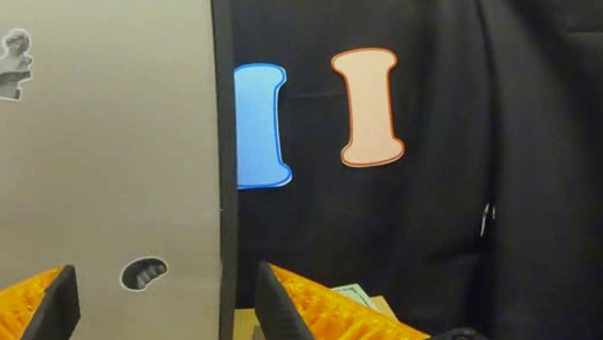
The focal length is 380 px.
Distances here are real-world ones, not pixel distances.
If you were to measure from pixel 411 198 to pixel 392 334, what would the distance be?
82.7cm

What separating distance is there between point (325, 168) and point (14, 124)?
2.189ft

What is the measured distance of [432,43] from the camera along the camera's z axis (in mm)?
843

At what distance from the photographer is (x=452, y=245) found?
0.91 meters

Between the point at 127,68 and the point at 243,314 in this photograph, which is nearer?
the point at 127,68

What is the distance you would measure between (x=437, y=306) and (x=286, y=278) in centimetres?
98.5

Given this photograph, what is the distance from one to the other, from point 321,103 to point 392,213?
1.132 feet

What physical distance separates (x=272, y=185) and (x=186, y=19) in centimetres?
55.4

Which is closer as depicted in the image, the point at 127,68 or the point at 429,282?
the point at 127,68

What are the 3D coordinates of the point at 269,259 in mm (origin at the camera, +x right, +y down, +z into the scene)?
(-62, 232, 834)

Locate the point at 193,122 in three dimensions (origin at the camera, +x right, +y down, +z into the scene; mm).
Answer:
(-87, -44, 290)

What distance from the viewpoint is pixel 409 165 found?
2.888 ft

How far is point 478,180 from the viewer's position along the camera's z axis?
852 mm

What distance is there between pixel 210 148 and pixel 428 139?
687 mm

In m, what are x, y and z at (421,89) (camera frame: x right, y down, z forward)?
(0.302, -0.202, 0.861)

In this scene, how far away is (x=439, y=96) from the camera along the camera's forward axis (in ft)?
2.78

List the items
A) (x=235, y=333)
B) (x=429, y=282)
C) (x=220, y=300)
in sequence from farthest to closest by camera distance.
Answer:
1. (x=429, y=282)
2. (x=235, y=333)
3. (x=220, y=300)

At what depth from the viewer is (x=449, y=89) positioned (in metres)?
0.84

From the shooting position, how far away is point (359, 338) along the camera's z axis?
0.10m

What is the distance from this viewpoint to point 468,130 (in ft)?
2.75

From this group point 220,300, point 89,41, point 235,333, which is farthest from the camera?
point 235,333

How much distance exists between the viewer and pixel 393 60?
0.83 meters

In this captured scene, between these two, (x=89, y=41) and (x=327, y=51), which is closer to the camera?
(x=89, y=41)
